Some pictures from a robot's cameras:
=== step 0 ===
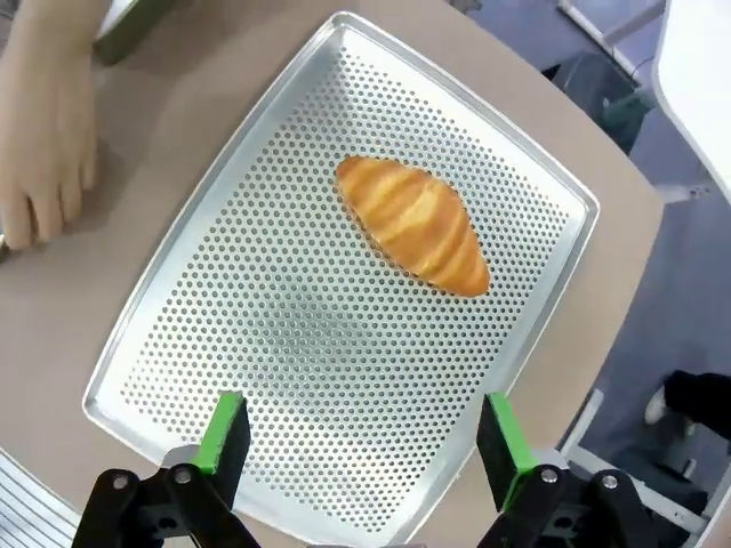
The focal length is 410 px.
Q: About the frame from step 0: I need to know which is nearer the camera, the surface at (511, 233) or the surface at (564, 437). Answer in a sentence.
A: Of the surface at (511, 233) and the surface at (564, 437), the lower depth value goes to the surface at (511, 233).
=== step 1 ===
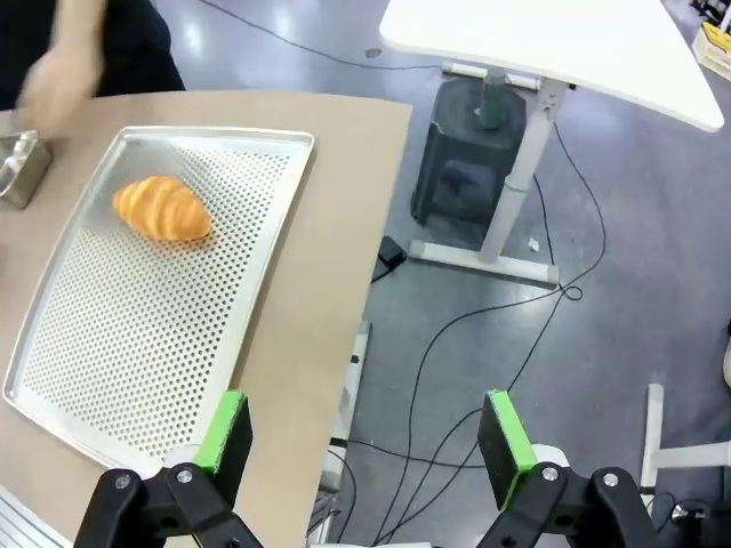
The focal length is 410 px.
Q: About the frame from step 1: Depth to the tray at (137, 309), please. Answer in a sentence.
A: In camera coordinates, the tray at (137, 309) has a depth of 0.390 m.
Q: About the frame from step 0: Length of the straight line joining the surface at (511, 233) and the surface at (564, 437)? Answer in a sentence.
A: The segment joining the surface at (511, 233) and the surface at (564, 437) has a length of 1.381 m.
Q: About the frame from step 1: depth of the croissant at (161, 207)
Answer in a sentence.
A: The croissant at (161, 207) lies at roughly 0.388 m from the camera.
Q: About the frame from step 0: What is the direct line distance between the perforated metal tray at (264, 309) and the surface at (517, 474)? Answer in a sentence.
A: The perforated metal tray at (264, 309) and the surface at (517, 474) are 0.248 m apart.
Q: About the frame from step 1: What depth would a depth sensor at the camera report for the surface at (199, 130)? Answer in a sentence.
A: The surface at (199, 130) appears at a camera distance of 0.476 m.
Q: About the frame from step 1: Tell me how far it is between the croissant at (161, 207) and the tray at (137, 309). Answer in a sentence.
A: As the crow flies, the croissant at (161, 207) to the tray at (137, 309) is 0.111 m.
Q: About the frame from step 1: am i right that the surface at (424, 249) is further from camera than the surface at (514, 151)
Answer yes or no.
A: yes
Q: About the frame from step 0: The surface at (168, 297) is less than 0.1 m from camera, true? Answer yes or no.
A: no
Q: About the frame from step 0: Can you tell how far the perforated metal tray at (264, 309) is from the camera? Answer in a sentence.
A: The perforated metal tray at (264, 309) appears at a camera distance of 0.309 m.
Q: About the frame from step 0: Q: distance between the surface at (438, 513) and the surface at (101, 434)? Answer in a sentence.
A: Measured point to point, the surface at (438, 513) and the surface at (101, 434) are 0.312 m apart.
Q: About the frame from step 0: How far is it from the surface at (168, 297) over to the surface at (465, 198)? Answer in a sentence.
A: The segment joining the surface at (168, 297) and the surface at (465, 198) has a length of 0.254 m.
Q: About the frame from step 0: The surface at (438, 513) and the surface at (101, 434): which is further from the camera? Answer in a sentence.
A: For the surface at (438, 513) versus the surface at (101, 434), the deeper object is the surface at (438, 513).
